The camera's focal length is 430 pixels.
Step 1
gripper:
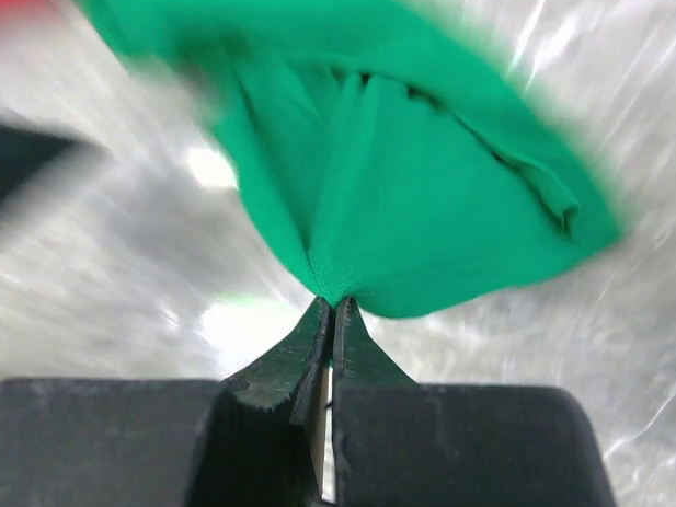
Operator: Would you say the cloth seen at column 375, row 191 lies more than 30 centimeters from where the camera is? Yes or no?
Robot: Yes.
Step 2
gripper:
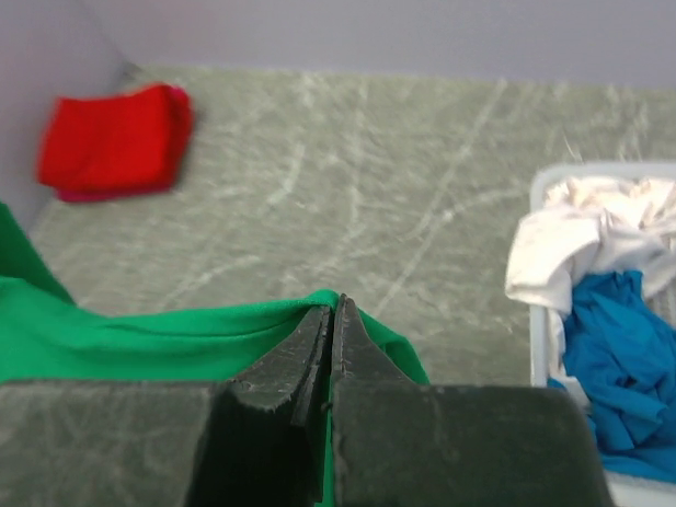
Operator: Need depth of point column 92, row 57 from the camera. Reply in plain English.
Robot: Looks like 91.7 centimeters.
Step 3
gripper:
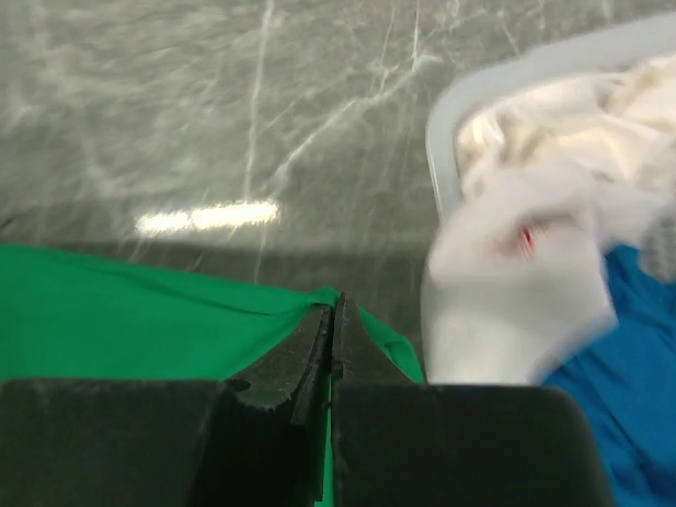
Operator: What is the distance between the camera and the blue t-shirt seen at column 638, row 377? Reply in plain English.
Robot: 24.4 centimeters or so.
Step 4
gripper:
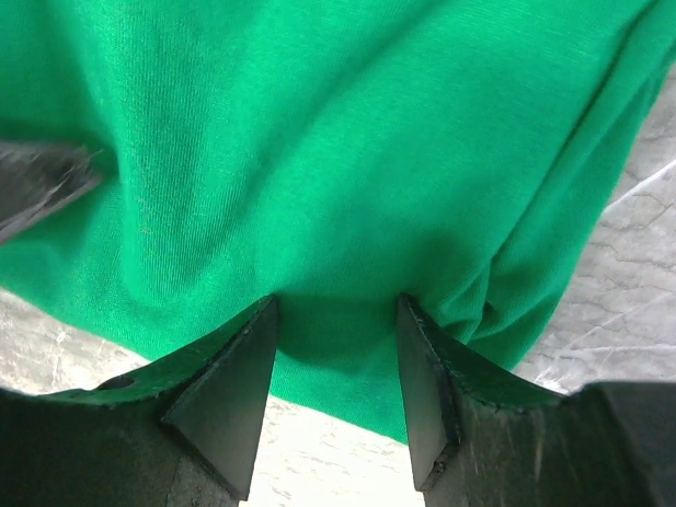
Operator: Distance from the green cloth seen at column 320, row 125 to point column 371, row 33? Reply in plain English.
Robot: I get 2.6 centimeters.
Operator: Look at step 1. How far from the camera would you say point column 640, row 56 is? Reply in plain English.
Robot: Somewhere near 33.9 centimeters.
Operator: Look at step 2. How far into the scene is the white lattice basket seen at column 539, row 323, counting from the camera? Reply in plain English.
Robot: It's roughly 43.1 centimeters from the lens.
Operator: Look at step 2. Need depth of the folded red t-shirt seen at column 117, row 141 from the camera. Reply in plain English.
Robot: I'd say 77.7 centimeters.
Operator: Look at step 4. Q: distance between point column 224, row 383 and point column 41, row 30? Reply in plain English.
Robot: approx 11.9 centimeters
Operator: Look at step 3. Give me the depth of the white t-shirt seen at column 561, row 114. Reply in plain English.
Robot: I'd say 22.9 centimeters.
